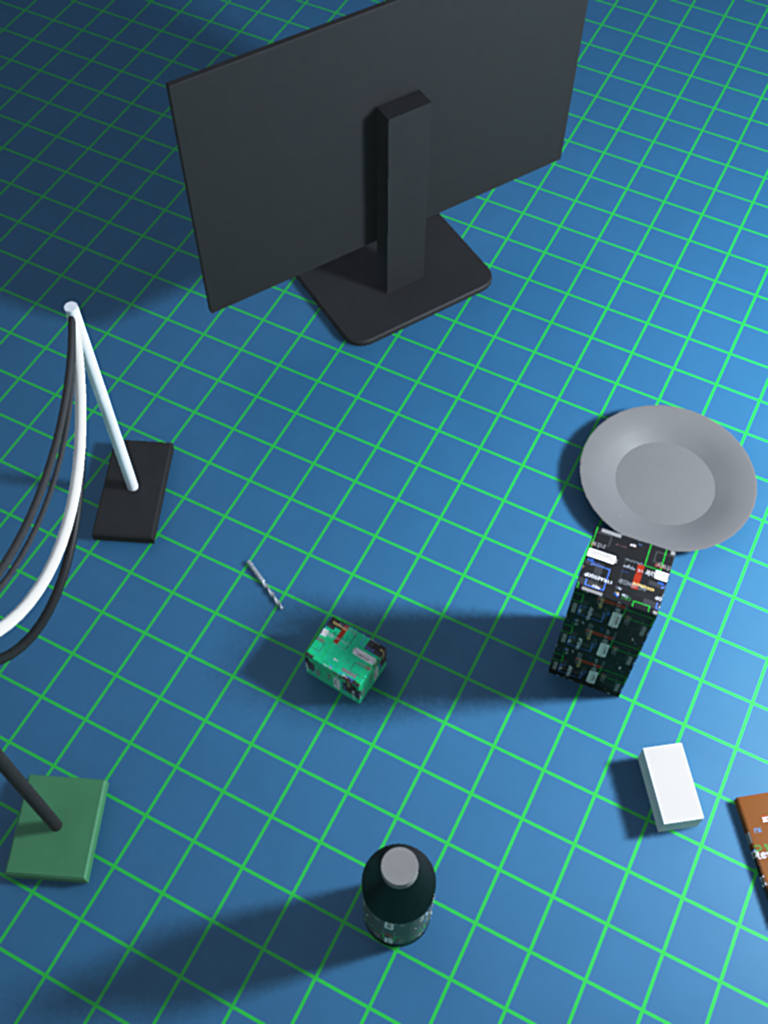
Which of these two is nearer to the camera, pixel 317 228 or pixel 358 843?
pixel 358 843

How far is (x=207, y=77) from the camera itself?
1064mm

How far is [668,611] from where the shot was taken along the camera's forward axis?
1203 millimetres

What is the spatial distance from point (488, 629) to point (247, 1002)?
1.428ft

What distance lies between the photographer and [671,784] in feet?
3.526

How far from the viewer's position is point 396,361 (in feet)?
4.536

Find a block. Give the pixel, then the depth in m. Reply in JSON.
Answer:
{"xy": [670, 787], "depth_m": 1.073}

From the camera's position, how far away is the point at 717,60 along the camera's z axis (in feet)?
5.550

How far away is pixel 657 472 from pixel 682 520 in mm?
68

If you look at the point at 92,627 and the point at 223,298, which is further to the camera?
the point at 223,298

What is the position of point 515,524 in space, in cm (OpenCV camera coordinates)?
(14.8, 1.4, 125.9)

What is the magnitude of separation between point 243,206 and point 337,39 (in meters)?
0.202

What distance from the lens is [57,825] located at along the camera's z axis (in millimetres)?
1052

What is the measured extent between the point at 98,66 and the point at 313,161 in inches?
25.36

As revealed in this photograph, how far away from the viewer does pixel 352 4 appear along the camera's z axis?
1761mm

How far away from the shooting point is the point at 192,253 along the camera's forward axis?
4.847ft

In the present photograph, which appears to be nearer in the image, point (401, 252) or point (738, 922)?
point (738, 922)

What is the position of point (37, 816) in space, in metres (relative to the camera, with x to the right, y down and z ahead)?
(-0.331, 0.291, 1.069)
